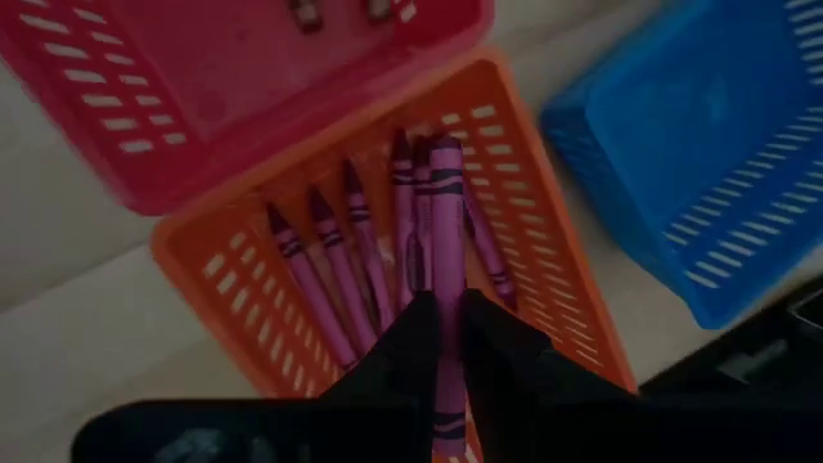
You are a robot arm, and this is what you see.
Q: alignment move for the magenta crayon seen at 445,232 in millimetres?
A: 3 millimetres to the left, 23 millimetres up
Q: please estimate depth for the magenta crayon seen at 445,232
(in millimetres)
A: 98 millimetres
